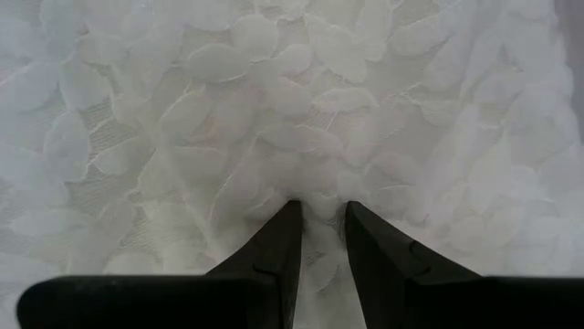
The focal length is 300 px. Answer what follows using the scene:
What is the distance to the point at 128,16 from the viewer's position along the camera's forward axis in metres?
0.085

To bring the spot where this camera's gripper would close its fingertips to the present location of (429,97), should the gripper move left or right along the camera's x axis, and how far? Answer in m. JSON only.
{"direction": "right", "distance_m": 0.037}

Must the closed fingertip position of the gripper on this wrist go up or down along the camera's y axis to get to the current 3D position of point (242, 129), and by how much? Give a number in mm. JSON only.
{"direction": "up", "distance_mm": 30}

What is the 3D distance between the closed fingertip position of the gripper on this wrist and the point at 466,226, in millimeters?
56

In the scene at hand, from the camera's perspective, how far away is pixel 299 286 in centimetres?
10.6

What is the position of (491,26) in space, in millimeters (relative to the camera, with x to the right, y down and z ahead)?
(69, -48, 101)

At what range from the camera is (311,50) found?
0.095m

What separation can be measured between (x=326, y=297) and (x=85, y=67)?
0.109m

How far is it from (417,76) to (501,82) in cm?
3.2

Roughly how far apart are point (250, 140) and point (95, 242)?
0.193 ft

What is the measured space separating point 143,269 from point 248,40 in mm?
80

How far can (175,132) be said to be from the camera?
0.092m

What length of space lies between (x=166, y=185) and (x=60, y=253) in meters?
0.038

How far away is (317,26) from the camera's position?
0.309ft

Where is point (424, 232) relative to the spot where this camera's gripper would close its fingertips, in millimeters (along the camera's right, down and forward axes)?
(39, 6, 0)

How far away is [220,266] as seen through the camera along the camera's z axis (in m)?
0.061

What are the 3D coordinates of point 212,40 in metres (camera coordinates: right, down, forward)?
(-0.025, -0.038, 0.090)

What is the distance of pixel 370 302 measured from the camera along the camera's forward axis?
0.079 m

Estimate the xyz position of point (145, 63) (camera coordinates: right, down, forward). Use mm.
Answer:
(-44, -31, 88)

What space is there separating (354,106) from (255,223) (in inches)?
2.05

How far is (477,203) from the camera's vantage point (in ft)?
0.361

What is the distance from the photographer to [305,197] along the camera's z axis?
0.337ft
